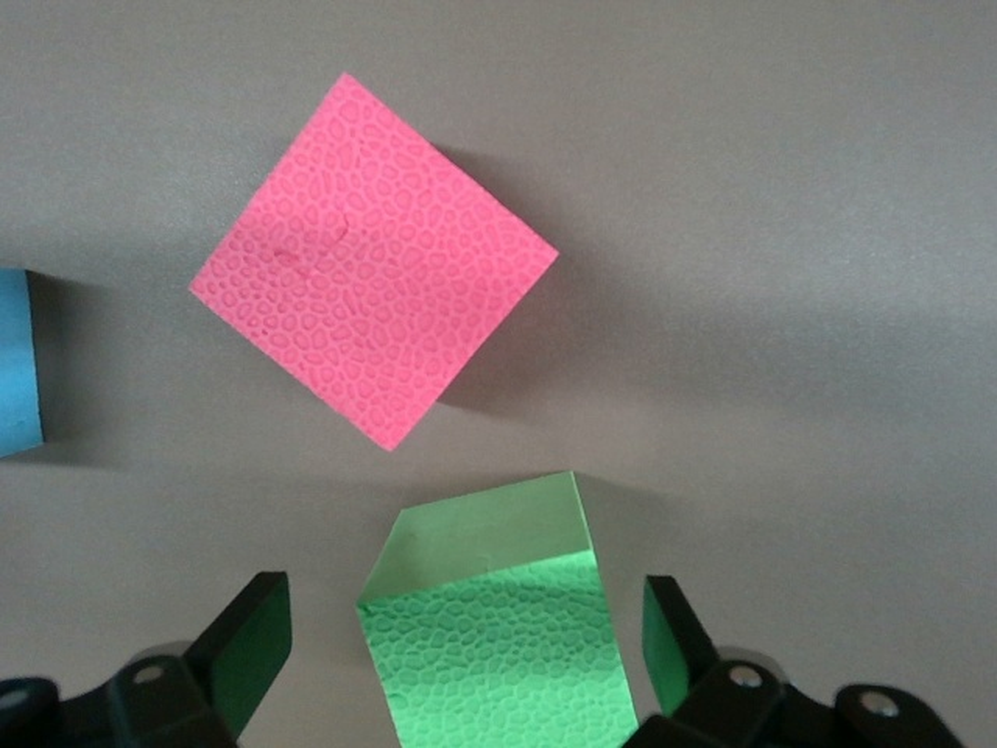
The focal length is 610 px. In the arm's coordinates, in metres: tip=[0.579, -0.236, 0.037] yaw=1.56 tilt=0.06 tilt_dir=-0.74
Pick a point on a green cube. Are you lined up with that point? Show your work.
Green cube: at (497, 624)
Going straight down, the gripper lands at: (465, 609)
Error right in the picture ≈ 0.010 m
Error up in the picture ≈ 0.006 m (as if seen from straight overhead; perspective puts the point's pixel below the landing spot)
Picture right, in the arm's axes = (cos(yaw), sin(yaw)) = (cos(1.56), sin(1.56)) = (0.011, 1.000)
Picture up, in the arm's axes = (-sin(yaw), cos(yaw)) = (-1.000, 0.011)
Move = error right · picture right + error up · picture up = 0.010 · (0.011, 1.000) + 0.006 · (-1.000, 0.011) = (-0.006, 0.010) m
Target = tip + move = (0.579, -0.236) + (-0.006, 0.010) = (0.573, -0.226) m
Length of the move = √((-0.006)² + 0.010²) = 0.012 m
Lined up (within 0.02 m)? 0.012 < 0.02, so yes
